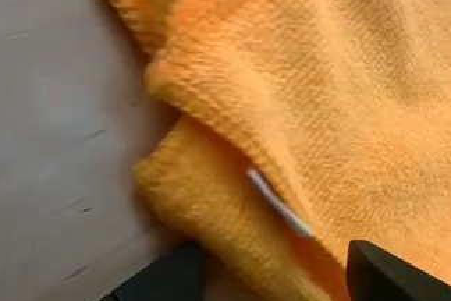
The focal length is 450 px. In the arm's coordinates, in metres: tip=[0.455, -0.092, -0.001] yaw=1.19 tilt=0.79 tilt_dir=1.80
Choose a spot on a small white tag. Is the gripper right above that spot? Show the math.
Small white tag: pixel (279, 202)
Spot straight below the gripper: (273, 261)
Offset right in the image ≈ -0.001 m
Offset up in the image ≈ 0.014 m
Image right, in the arm's axes = (cos(yaw), sin(yaw)) = (cos(1.19), sin(1.19)) = (0.372, 0.928)
Image up, in the arm's axes = (-sin(yaw), cos(yaw)) = (-0.928, 0.372)
Move = offset right * image right + offset up * image up = -0.001 * (0.372, 0.928) + 0.014 * (-0.928, 0.372) = (-0.013, 0.004) m
Goal = tip + move = (0.455, -0.092) + (-0.013, 0.004) = (0.442, -0.088) m
Length of the move = sqrt((-0.013)^2 + 0.004^2) = 0.014 m
Lined up (within 0.02 m)? 0.014 < 0.02, so yes
